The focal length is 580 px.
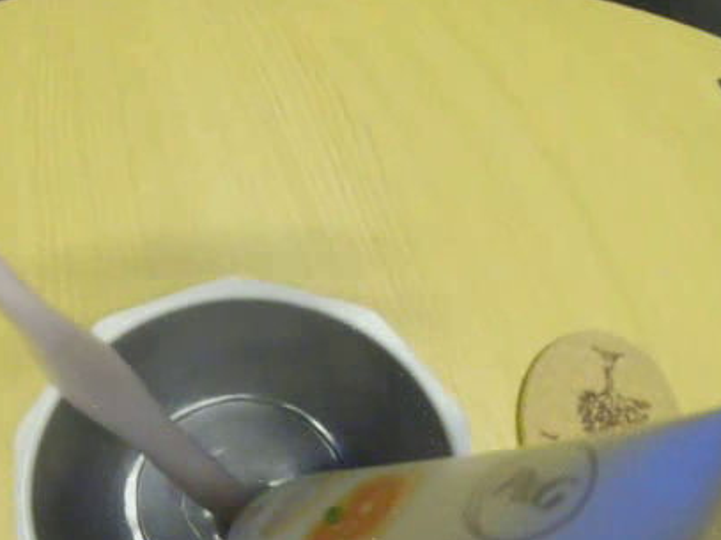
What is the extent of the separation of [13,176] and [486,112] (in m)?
0.306

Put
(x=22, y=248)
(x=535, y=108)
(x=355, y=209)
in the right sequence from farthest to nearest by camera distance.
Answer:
(x=535, y=108), (x=355, y=209), (x=22, y=248)

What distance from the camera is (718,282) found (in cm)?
35.7

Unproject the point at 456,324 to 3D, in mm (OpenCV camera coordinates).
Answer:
(49, 30, 287)

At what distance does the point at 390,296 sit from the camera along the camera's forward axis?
287 millimetres

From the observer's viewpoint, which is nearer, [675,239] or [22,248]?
[22,248]

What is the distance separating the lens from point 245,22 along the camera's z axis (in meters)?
0.386

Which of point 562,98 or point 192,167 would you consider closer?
point 192,167

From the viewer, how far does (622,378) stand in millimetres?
293

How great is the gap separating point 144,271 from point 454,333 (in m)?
0.159

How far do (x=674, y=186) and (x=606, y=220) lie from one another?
103mm

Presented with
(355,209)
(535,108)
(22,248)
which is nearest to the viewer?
(22,248)

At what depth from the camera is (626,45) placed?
50.7 centimetres

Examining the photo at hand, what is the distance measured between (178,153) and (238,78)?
0.273 feet

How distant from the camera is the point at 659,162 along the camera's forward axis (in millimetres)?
407

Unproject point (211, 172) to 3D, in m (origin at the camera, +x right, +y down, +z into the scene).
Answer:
(-0.079, -0.064, 0.305)

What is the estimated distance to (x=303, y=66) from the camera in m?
0.368

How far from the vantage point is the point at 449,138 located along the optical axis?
357mm

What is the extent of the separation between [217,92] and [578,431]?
305mm

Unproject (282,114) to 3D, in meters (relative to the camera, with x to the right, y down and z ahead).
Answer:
(-0.043, -0.111, 0.339)

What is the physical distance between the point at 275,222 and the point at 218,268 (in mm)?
43

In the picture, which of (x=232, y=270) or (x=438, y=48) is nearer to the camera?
(x=232, y=270)

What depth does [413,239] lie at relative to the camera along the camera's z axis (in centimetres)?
30.8
